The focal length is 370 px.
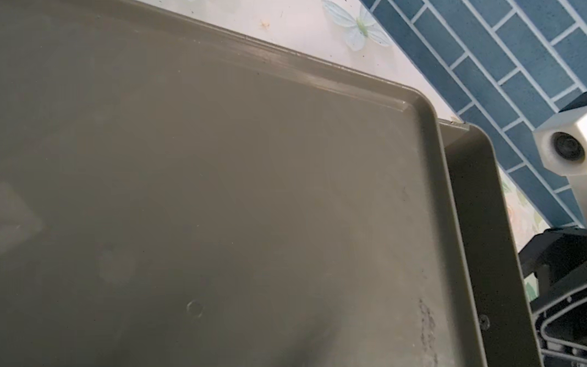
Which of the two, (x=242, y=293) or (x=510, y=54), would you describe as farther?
(x=510, y=54)

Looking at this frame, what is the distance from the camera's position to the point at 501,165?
23.25 inches

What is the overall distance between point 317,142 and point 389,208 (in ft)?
0.131

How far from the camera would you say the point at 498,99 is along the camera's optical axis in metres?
0.548

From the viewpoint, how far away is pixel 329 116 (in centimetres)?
15.9

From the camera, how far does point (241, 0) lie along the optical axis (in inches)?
17.63

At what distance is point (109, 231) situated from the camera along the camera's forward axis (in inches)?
4.28

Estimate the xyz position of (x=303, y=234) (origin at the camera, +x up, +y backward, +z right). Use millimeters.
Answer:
(-18, -134, 4)

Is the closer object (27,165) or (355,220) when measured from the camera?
(27,165)

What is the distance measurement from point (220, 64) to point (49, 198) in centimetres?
7.4

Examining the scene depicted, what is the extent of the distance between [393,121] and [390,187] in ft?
0.107

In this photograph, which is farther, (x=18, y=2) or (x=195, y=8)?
(x=195, y=8)

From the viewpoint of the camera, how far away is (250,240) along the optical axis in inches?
4.94

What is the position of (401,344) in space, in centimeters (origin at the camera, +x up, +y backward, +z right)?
(-5.7, -13.5, 4.1)

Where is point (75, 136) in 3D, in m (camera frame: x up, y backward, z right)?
(0.013, -0.114, -0.065)

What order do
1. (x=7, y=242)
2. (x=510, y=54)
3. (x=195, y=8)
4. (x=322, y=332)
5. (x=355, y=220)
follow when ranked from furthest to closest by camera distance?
(x=510, y=54) > (x=195, y=8) > (x=355, y=220) > (x=322, y=332) > (x=7, y=242)

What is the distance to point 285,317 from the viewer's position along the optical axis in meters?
0.121

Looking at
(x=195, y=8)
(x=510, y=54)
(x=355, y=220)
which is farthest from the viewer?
(x=510, y=54)

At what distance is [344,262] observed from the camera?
138mm

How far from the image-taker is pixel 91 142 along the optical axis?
11.5 centimetres

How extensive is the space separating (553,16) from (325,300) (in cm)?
50.8

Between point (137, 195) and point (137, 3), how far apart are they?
0.067 metres
